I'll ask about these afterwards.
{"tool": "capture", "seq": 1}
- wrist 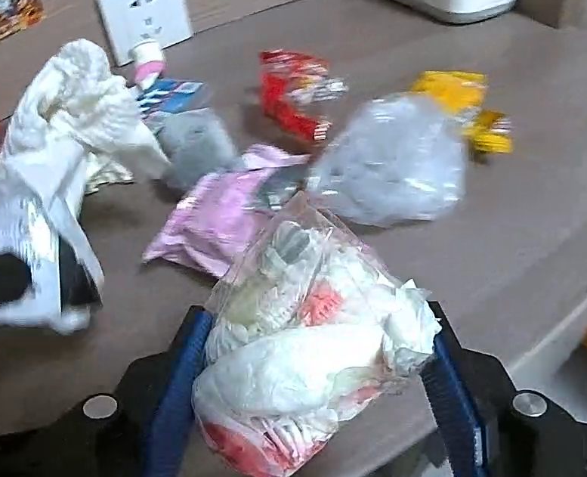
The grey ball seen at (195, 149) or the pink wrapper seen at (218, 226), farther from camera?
The grey ball
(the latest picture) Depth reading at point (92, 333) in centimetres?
23.4 cm
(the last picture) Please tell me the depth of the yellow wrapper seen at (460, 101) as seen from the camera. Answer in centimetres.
29.2 cm
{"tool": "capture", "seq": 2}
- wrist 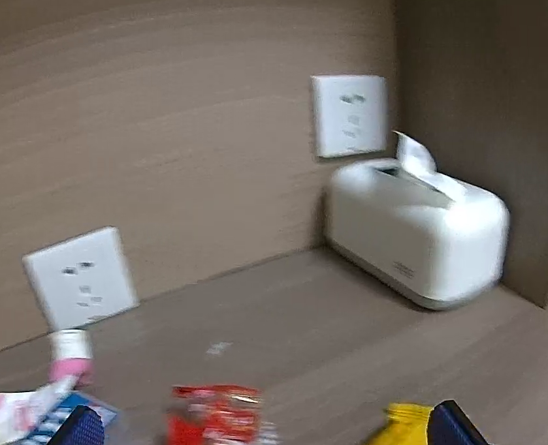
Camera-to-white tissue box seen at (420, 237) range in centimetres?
30.9 cm
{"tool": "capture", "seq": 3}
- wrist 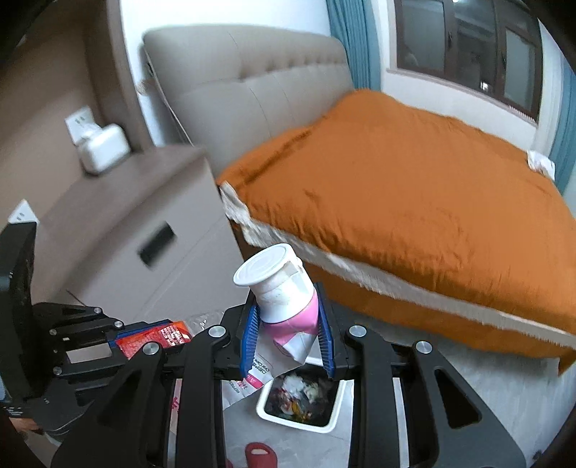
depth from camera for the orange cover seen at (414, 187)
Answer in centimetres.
64.5 cm
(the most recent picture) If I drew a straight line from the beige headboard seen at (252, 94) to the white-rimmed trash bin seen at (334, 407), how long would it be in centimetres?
102.0 cm
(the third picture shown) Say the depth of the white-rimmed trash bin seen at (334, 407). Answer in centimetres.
42.9 cm
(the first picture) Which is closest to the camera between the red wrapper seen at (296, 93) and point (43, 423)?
Point (43, 423)
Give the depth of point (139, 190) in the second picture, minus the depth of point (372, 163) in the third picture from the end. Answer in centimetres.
9.4 cm
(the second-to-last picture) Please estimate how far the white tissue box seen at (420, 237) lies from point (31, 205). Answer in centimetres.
32.7 cm
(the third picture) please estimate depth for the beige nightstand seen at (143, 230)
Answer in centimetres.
29.0 cm
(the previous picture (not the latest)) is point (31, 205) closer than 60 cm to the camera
Yes
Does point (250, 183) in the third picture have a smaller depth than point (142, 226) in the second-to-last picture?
No
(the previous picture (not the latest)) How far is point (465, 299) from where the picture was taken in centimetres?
32.3 cm
